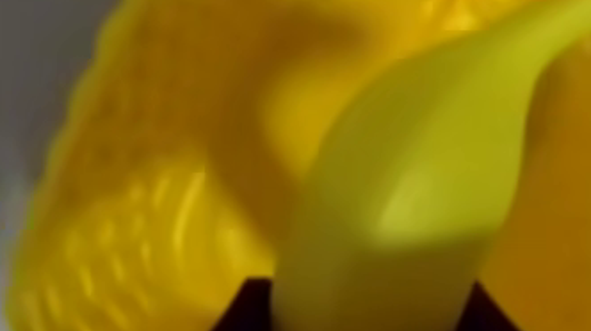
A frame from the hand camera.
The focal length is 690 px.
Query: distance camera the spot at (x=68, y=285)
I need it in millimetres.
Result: About 216mm.
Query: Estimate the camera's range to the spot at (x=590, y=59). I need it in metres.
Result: Somewhere near 0.252m.
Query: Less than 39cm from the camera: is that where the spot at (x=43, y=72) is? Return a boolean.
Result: True
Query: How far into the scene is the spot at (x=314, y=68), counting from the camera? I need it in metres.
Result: Around 0.289m.
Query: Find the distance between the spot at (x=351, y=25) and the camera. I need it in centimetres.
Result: Somewhere near 29.0cm.
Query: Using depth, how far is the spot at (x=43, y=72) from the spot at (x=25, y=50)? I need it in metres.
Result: Around 0.014m, point to point.
